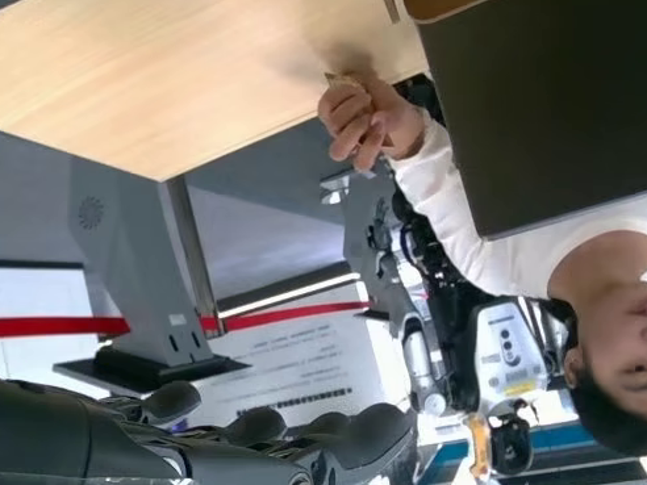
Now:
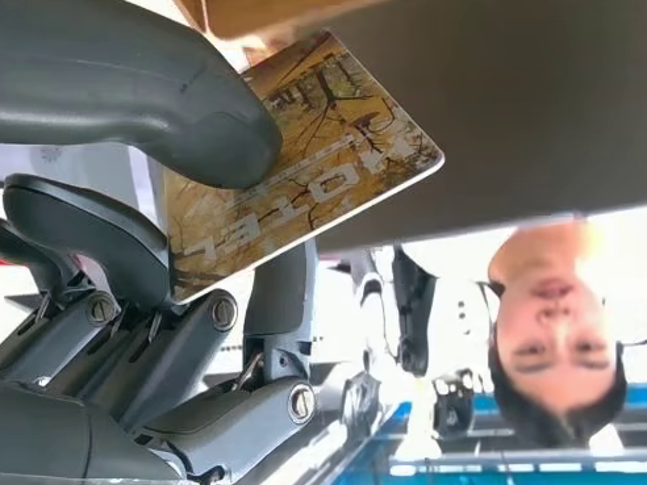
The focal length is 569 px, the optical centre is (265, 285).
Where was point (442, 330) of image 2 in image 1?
[489, 362]
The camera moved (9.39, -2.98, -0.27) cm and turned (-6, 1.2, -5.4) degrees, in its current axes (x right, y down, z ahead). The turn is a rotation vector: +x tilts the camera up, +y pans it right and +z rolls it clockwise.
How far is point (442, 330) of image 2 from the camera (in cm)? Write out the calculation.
In image 1: (489, 362)
Lens distortion: small
With the camera's turn undone = (489, 362) rotated by (6, -1.2, 5.4) degrees = (468, 321)
Shift in x = 468 - 442 = 26 px
Pixels from centre = 468 - 265 = 203 px
Depth = (focal length * move right - pixels from centre * move ahead) / shift = (569 * 9.39 - 203 * (-0.27)) / 26 = (5342.91 - (-54.81)) / 26 = 5397.72 / 26 = 207.6 cm
